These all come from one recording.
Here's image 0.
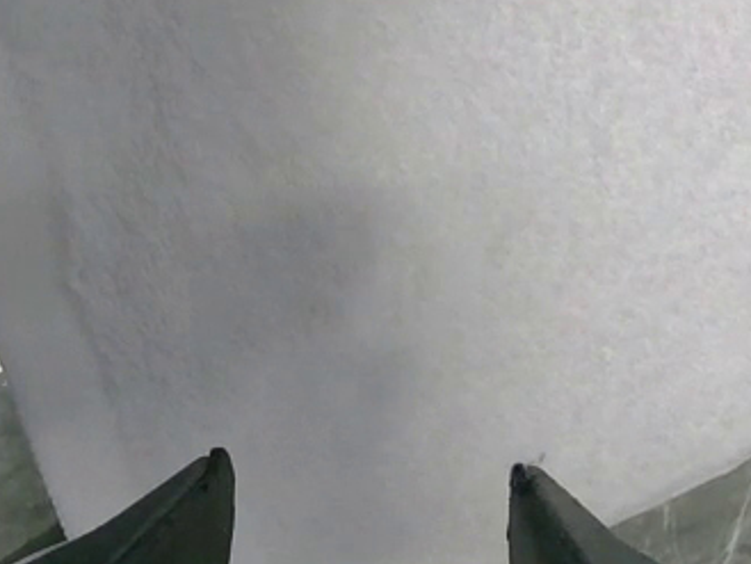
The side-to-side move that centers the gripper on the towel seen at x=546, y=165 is four centimetres right.
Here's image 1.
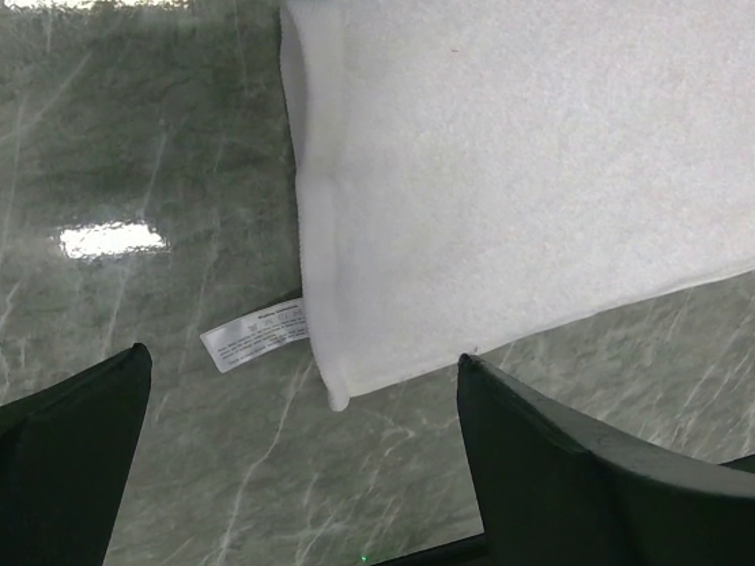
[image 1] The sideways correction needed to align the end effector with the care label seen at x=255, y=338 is three centimetres left.
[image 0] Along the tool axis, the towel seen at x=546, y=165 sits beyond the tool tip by ten centimetres.
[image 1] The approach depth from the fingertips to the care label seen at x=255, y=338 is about eight centimetres.
